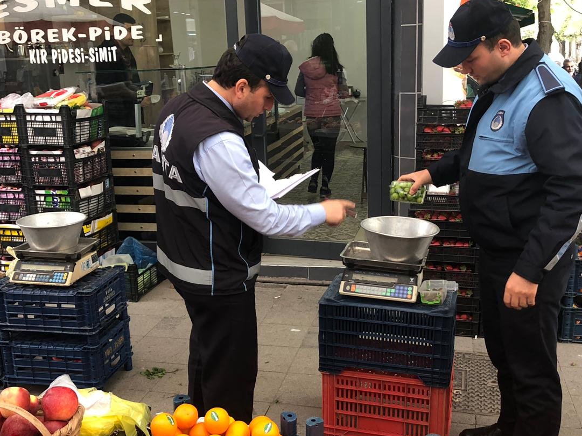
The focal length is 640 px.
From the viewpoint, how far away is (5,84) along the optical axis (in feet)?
24.8

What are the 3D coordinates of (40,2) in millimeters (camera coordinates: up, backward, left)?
(2403, -7194, 2791)

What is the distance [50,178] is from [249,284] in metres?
3.90

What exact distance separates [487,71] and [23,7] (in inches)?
235

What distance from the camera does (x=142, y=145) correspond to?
7263 millimetres

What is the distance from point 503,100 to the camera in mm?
3040

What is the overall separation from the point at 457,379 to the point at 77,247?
2.92m

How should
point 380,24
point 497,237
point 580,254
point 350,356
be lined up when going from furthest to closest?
point 380,24 → point 580,254 → point 350,356 → point 497,237

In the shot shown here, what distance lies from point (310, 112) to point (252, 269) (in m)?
4.04

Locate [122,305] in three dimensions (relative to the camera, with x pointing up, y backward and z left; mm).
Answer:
(-668, -4827, 1281)

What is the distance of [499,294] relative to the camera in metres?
3.22

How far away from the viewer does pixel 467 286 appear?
5.38 meters

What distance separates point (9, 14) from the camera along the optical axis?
7.30m

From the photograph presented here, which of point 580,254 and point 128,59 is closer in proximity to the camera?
point 580,254

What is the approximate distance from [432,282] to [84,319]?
2.36 m

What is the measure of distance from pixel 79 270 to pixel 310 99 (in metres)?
3.40

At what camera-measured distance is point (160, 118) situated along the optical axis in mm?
3164

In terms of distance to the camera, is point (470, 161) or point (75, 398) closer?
point (75, 398)

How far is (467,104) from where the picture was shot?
557cm

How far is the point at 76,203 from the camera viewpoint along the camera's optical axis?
249 inches

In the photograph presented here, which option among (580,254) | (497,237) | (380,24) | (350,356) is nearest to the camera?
(497,237)

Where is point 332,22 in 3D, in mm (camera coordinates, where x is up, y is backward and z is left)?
(1997, -6607, -430)

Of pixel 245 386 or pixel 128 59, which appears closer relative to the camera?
pixel 245 386
